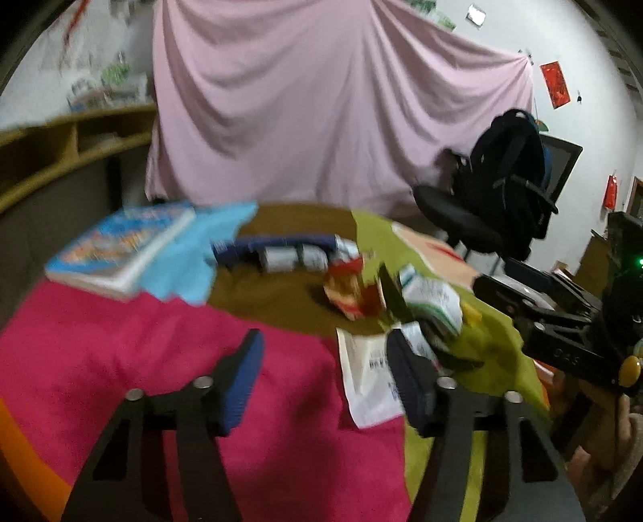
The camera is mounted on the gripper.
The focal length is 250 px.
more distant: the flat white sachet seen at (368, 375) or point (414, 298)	point (414, 298)
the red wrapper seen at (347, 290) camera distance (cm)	20
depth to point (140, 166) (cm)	85
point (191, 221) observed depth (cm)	32
